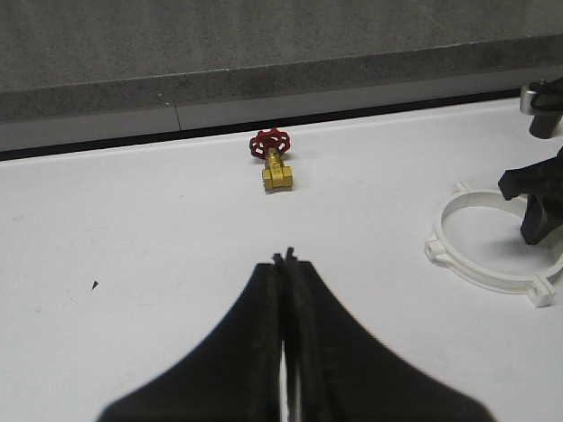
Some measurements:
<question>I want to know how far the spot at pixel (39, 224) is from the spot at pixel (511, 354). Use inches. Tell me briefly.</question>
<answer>It's about 19.0 inches.</answer>
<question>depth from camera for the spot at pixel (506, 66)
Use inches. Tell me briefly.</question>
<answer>Roughly 23.6 inches from the viewpoint.</answer>
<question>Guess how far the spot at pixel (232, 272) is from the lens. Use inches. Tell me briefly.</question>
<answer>It's 17.3 inches away.</answer>
